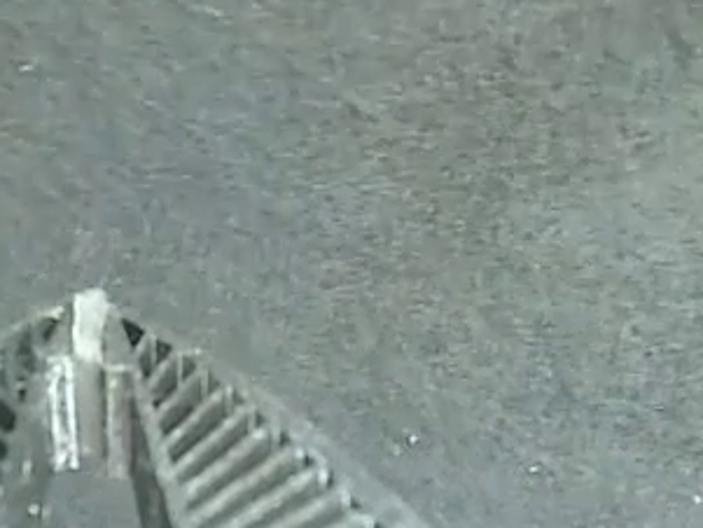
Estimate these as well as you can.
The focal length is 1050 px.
I'm wondering how far point [29, 146] is from point [599, 209]. Measure in centimetres.

9.3 cm

please estimate depth for point [599, 426]
Measure in centimetres.

19.1 cm

I'm checking: point [29, 146] further than 24 cm from the camera? Return a boolean.

false

